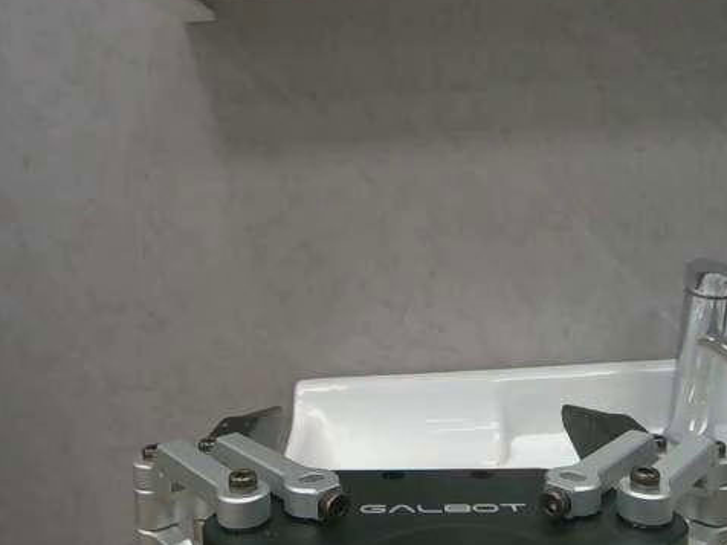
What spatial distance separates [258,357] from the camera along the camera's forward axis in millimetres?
640

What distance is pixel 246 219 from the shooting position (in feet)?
1.99

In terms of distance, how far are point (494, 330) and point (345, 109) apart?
10.66 inches

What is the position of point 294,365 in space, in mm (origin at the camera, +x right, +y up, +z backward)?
(-74, -100, -640)

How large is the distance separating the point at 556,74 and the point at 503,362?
0.30 m

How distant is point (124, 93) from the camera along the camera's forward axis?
58.8cm

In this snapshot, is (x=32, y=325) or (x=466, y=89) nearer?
(x=466, y=89)

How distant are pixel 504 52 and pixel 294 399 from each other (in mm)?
399

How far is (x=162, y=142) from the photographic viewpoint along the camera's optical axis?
0.60 metres

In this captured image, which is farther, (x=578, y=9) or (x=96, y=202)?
(x=96, y=202)

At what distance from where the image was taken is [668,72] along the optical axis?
55.5 cm

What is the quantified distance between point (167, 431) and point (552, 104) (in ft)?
1.75

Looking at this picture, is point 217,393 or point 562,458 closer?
point 562,458

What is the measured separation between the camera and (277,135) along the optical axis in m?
0.59

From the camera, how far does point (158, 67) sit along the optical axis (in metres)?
0.58

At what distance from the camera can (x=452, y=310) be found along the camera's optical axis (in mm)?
618

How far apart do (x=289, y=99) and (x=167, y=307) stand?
0.25 m

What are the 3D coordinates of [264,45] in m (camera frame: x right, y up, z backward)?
(-0.092, 0.215, -0.568)

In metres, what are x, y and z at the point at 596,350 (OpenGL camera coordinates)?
(0.248, -0.083, -0.621)

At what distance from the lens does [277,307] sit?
626 mm

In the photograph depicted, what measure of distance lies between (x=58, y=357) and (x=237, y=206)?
0.26 meters
